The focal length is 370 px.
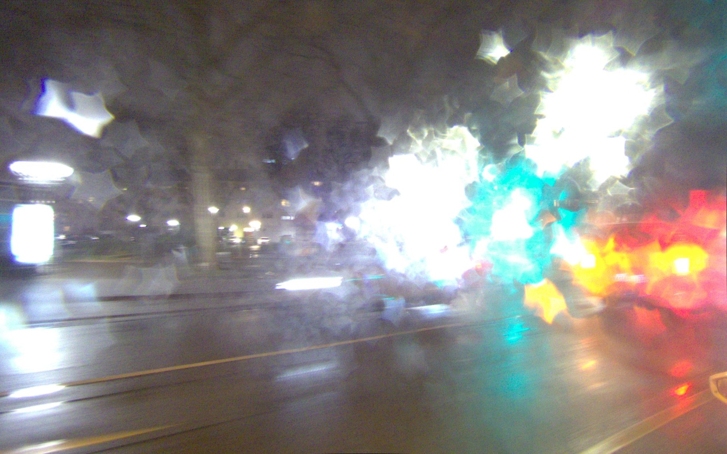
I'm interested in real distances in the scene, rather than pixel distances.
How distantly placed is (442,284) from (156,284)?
7.93 m

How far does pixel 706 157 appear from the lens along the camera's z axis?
56.2 m

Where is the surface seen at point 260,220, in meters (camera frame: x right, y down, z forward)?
(-22.16, -1.85, 77.90)

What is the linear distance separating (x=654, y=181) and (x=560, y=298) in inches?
2605

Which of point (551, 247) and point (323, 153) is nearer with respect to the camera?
point (551, 247)

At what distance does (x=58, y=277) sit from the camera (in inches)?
436

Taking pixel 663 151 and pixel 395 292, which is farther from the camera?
pixel 663 151

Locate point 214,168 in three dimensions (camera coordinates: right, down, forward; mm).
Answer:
(-6024, -2340, 14765)

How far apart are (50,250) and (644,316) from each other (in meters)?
17.5

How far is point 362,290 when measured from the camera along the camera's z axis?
6.67 metres

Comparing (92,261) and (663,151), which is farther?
(663,151)

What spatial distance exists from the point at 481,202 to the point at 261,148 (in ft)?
43.7

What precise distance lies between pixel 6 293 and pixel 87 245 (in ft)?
37.3

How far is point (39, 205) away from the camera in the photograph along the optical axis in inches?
442

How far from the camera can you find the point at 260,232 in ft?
256

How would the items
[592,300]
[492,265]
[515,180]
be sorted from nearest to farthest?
[592,300]
[515,180]
[492,265]

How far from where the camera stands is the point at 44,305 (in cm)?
816

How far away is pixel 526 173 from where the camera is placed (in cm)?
1576

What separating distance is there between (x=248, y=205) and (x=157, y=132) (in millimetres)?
62697

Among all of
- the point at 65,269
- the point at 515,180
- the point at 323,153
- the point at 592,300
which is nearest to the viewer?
the point at 592,300

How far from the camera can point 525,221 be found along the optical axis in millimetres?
15955

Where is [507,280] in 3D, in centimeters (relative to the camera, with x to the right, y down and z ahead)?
(479, 166, 1265)

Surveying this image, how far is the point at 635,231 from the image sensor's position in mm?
7176
